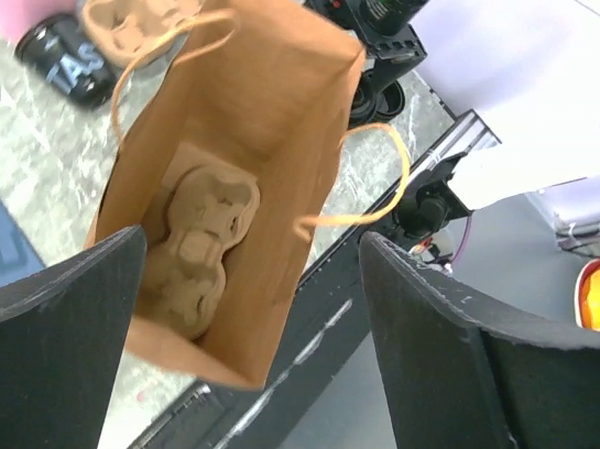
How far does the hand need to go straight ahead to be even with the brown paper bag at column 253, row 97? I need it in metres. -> The brown paper bag at column 253, row 97: 0.27 metres.
